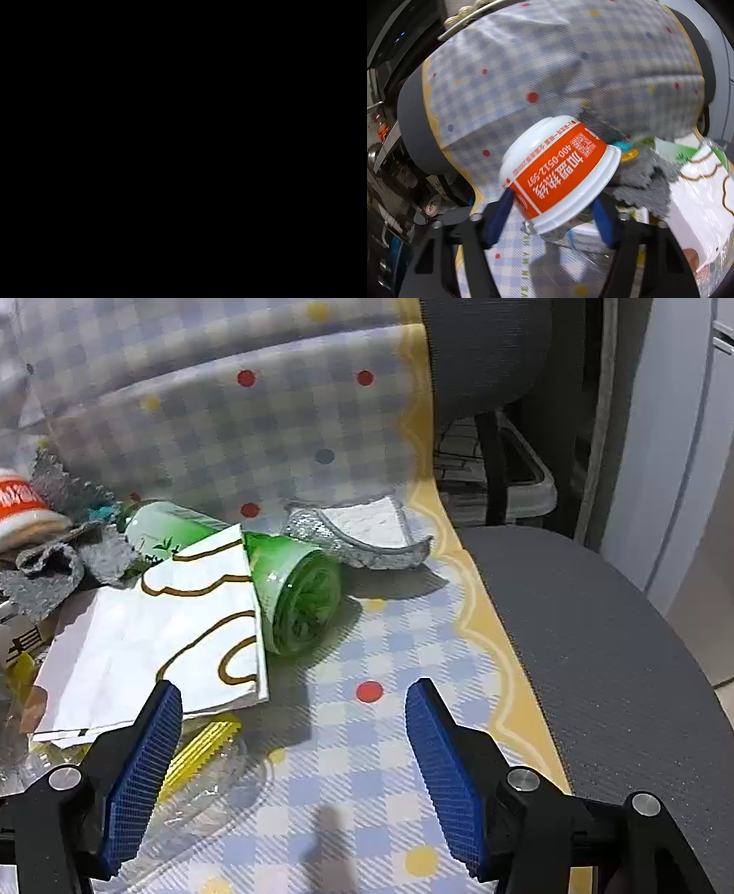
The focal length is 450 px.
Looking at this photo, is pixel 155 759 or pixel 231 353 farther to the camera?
pixel 231 353

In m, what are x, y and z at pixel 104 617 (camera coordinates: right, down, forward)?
(-0.157, 0.015, 0.240)

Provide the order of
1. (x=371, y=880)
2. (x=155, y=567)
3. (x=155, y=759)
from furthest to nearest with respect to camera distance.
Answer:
(x=155, y=567), (x=371, y=880), (x=155, y=759)

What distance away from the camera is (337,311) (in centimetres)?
26.5

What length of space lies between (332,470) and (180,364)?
0.144m

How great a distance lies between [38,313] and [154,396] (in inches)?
4.91

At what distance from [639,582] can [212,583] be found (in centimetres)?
54.1

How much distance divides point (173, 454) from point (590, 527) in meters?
0.601

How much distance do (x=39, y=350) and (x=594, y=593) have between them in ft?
1.434

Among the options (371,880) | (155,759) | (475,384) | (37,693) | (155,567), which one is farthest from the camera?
(475,384)

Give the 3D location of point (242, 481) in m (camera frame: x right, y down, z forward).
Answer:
(-0.098, -0.091, 0.340)

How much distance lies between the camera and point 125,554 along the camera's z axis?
0.267 meters

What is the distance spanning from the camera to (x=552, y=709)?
223mm

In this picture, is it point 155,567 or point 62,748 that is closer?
point 62,748

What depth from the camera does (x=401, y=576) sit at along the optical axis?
1.035 feet

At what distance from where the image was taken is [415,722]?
0.113 m

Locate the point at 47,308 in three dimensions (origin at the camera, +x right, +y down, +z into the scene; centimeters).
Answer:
(-22.7, -21.6, 22.0)

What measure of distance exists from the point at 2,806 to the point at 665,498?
1.965 feet

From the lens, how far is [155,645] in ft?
0.709

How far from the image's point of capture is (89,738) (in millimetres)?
178

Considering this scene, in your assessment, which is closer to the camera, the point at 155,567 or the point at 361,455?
the point at 155,567

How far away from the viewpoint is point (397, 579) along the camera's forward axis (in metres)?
0.313

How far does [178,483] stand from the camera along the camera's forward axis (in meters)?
0.326
